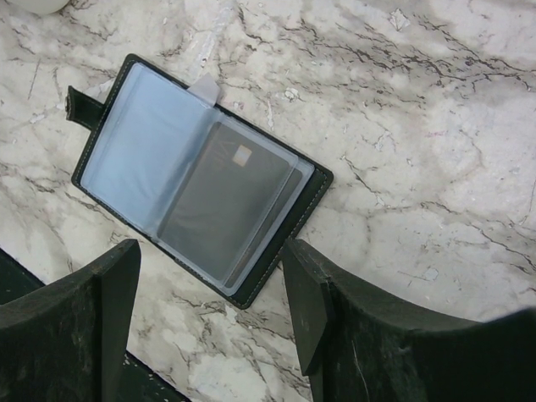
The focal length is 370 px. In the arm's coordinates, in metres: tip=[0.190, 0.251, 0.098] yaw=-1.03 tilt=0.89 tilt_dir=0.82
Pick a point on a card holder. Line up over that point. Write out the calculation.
Card holder: at (217, 190)
Where the gripper would land: (257, 227)
Error right in the picture ≈ -0.025 m
Error up in the picture ≈ 0.022 m
Picture right, in the arm's axes = (cos(yaw), sin(yaw)) = (cos(-1.03), sin(-1.03)) = (0.515, -0.857)
Picture up, in the arm's axes = (-sin(yaw), cos(yaw)) = (0.857, 0.515)
Move = error right × picture right + error up × picture up = -0.025 × (0.515, -0.857) + 0.022 × (0.857, 0.515) = (0.006, 0.033) m
New position = tip + move = (0.190, 0.251) + (0.006, 0.033) = (0.196, 0.284) m
Distance to move = √(0.006² + 0.033²) = 0.034 m
Lined up to begin with (within 0.02 m)? 0.034 ≥ 0.02, so no
